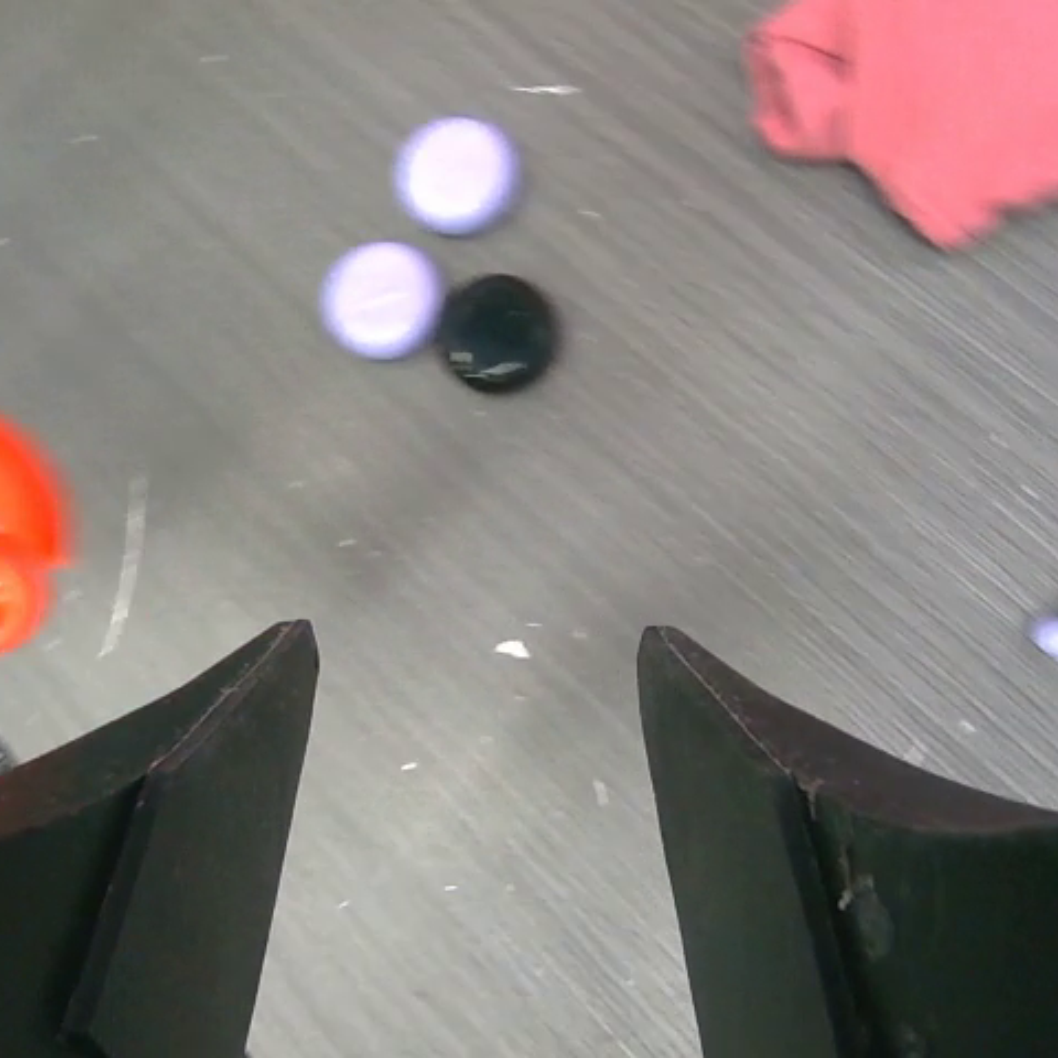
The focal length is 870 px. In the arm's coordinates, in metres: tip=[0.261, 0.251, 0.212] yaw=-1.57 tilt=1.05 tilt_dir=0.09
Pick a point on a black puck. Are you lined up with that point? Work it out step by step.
Black puck: at (494, 320)
Going straight down, the gripper lands at: (557, 670)
Offset right in the image ≈ -0.021 m
Offset up in the image ≈ 0.136 m
Image right, in the arm's axes = (cos(yaw), sin(yaw)) = (cos(-1.57), sin(-1.57)) = (0.001, -1.000)
Image up, in the arm's axes = (-sin(yaw), cos(yaw)) = (1.000, 0.001)
Move = offset right · image right + offset up · image up = -0.021 · (0.001, -1.000) + 0.136 · (1.000, 0.001) = (0.136, 0.021) m
Target = tip + move = (0.261, 0.251) + (0.136, 0.021) = (0.397, 0.272) m
Distance to move = √(0.136² + 0.021²) = 0.138 m
Lined up (within 0.02 m)? 0.138 ≥ 0.02, so no
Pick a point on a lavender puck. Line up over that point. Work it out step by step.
Lavender puck: at (382, 296)
Going straight down, the gripper lands at: (557, 670)
Offset right in the image ≈ -0.066 m
Offset up in the image ≈ 0.149 m
Image right, in the arm's axes = (cos(yaw), sin(yaw)) = (cos(-1.57), sin(-1.57)) = (0.001, -1.000)
Image up, in the arm's axes = (-sin(yaw), cos(yaw)) = (1.000, 0.001)
Move = offset right · image right + offset up · image up = -0.066 · (0.001, -1.000) + 0.149 · (1.000, 0.001) = (0.149, 0.066) m
Target = tip + move = (0.261, 0.251) + (0.149, 0.066) = (0.410, 0.317) m
Distance to move = √(0.149² + 0.066²) = 0.163 m
Lined up to begin with (within 0.02 m)? 0.163 ≥ 0.02, so no
